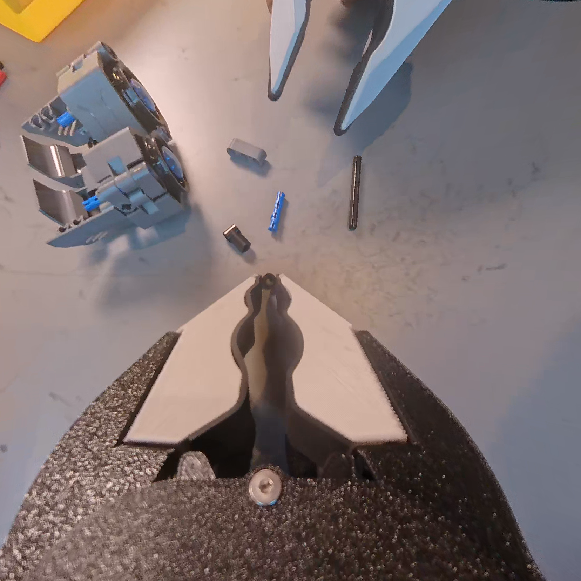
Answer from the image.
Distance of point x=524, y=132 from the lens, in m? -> approximately 0.188 meters
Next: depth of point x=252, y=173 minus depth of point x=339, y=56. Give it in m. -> approximately -0.028 meters
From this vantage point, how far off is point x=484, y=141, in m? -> approximately 0.186 meters
